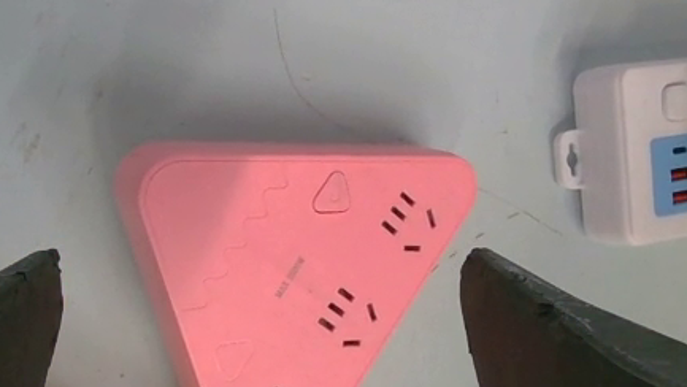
Measured against the claw, the white strip at (x=636, y=144) lies right.
Distance from the fingertips to the pink socket at (x=297, y=313): nine centimetres.
The camera sees the white strip at (x=636, y=144) at a depth of twenty-nine centimetres.
